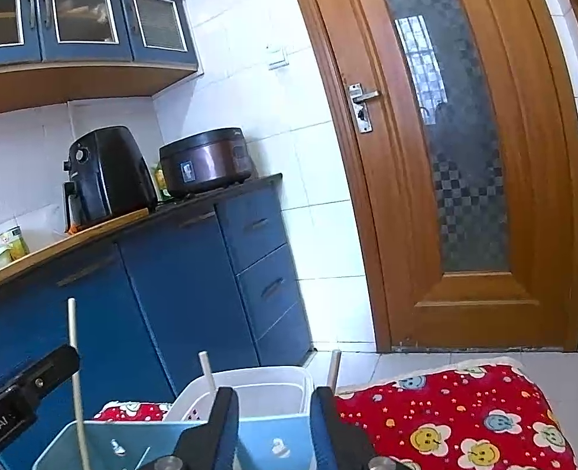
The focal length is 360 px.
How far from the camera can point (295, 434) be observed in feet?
0.583

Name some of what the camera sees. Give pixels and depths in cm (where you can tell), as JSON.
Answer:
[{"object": "wooden chopstick", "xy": [78, 397]}, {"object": "white basket", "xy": [271, 389], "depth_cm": 32.5}, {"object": "red cloth", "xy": [478, 439], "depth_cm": 25.7}, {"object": "blue utensil holder", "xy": [129, 451], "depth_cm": 19.9}]

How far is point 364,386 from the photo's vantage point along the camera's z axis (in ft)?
1.197

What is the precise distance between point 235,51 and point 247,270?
35.00 inches

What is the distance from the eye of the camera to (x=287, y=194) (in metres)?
1.427

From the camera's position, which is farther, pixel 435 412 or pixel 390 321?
pixel 390 321

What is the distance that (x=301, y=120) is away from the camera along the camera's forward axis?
4.340 ft

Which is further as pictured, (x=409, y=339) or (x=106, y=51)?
(x=409, y=339)

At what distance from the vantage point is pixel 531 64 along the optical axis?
91.0 cm

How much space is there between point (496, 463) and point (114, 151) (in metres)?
1.091

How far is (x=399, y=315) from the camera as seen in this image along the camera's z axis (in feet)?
4.452

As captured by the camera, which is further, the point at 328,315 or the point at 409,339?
the point at 328,315

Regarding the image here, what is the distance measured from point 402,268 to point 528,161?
62.0 cm

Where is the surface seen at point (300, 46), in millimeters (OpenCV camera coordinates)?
(49, -716, 1234)

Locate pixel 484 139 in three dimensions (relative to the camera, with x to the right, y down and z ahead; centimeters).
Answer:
(65.0, -34.9, 106.7)

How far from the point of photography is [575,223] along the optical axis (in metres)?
0.965

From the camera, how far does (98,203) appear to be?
36.20 inches

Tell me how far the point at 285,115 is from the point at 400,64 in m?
0.470
